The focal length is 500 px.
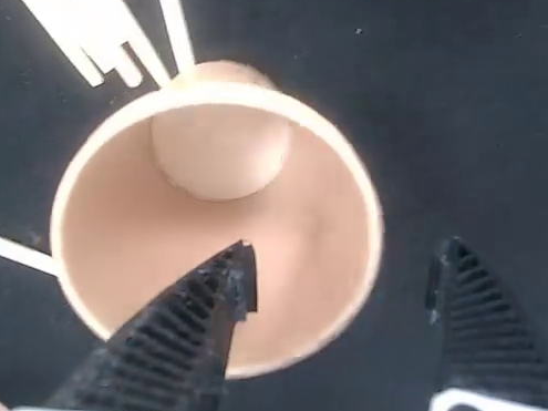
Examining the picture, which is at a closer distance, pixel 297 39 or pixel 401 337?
pixel 297 39

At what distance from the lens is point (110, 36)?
188mm

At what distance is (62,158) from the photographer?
0.203m

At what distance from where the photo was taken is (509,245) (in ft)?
0.779

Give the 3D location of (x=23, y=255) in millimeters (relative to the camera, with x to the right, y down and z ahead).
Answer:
(-104, 21, 215)

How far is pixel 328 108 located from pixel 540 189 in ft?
0.357

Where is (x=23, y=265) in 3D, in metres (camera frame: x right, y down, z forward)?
(-0.105, 0.025, 0.217)

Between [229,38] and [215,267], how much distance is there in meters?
0.107

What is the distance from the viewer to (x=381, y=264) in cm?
23.4

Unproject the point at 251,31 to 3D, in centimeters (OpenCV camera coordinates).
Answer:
(-0.9, -6.7, 19.3)

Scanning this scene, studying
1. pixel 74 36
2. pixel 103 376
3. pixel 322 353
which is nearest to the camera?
pixel 103 376

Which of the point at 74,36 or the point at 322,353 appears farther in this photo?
the point at 322,353

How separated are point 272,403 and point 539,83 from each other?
19.6 centimetres

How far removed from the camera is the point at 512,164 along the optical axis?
0.223 meters

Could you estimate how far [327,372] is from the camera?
253 millimetres

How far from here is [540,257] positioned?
24.2 cm

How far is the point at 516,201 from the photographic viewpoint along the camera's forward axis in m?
0.230

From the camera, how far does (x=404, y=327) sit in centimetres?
24.8

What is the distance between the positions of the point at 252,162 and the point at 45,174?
0.270 feet

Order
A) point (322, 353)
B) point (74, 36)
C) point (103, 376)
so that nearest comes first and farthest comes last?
point (103, 376)
point (74, 36)
point (322, 353)

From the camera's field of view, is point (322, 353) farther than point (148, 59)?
Yes

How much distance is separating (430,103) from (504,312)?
0.131 m
